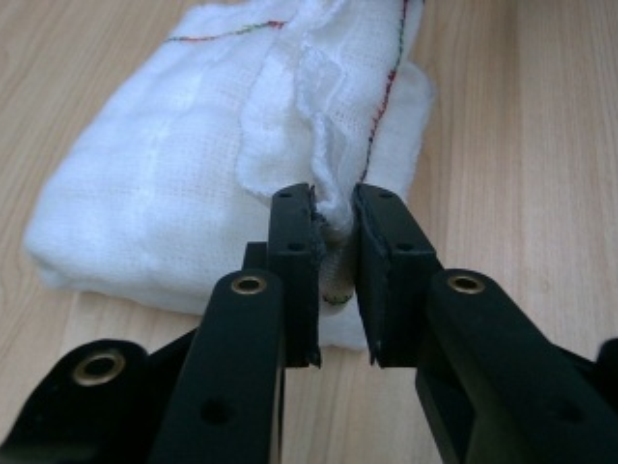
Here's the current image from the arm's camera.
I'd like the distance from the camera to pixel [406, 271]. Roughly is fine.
8 centimetres
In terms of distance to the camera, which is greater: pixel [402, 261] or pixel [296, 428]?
Pixel [296, 428]
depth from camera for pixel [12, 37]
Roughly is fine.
24 centimetres
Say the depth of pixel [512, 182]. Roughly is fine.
16 centimetres
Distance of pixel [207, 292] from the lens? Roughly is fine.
12 centimetres
